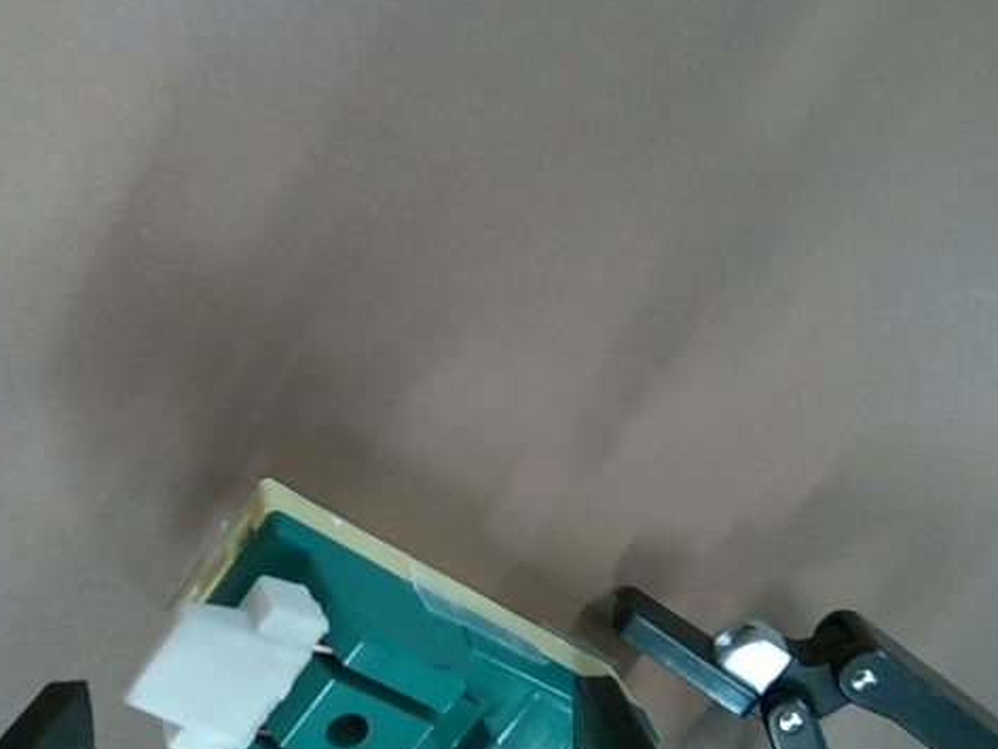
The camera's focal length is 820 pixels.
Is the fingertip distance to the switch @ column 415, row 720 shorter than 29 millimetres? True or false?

true

